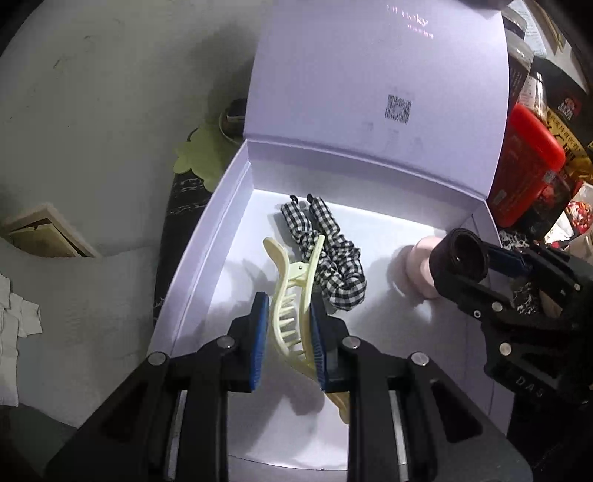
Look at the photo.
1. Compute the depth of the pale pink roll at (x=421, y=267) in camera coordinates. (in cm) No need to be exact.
Looks like 15 cm.
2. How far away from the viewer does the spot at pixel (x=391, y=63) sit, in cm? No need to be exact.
Somewhere near 12 cm.
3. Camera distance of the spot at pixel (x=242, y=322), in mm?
93 mm, roughly.
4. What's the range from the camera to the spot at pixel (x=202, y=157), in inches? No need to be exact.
I'd estimate 9 in.
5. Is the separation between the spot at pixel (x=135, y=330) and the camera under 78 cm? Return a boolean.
true
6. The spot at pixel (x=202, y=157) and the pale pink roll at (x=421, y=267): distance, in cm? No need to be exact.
Looks like 24 cm.
